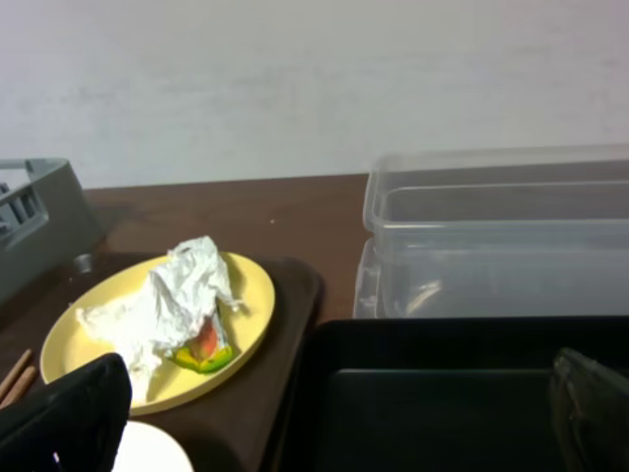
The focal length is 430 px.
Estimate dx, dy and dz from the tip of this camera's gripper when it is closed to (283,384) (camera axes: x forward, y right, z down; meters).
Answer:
(0.209, -0.025, 0.072)

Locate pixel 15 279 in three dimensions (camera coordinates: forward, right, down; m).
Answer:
(0.426, -0.294, 0.043)

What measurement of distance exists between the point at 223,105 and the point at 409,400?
465 mm

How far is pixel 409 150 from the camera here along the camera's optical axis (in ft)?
1.921

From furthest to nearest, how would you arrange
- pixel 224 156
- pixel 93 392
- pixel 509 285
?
pixel 224 156 > pixel 509 285 > pixel 93 392

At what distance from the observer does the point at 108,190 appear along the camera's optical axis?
67.3 cm

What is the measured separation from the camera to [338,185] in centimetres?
58.6

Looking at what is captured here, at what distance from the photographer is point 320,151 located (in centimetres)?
60.5

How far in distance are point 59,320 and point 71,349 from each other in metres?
0.031

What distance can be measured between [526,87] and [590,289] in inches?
11.99

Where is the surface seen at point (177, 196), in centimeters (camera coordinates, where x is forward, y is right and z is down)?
(62.4, -19.8, -5.8)

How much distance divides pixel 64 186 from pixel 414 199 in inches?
15.24

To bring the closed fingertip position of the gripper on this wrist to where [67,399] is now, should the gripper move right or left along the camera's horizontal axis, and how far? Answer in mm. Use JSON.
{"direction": "left", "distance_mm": 49}

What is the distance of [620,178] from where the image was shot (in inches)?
13.81

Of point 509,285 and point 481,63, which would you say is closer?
point 509,285

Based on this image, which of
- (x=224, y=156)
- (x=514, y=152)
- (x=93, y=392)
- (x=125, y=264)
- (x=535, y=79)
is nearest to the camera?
(x=93, y=392)

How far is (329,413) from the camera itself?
0.279 m

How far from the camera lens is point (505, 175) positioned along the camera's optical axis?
14.36 inches

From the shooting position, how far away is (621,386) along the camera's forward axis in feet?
0.231

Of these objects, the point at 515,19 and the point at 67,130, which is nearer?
the point at 515,19

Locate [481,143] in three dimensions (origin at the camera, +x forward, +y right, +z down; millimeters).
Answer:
(567, 227, -125)

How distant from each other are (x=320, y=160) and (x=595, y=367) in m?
0.553

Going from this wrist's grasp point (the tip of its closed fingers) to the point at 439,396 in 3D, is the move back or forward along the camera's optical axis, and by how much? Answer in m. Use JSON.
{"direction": "forward", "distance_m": 0.184}

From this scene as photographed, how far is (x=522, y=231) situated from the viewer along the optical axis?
311mm

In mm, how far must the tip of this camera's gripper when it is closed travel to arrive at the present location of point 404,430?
196

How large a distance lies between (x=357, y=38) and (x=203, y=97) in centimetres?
22.3

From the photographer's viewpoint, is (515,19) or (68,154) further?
(68,154)
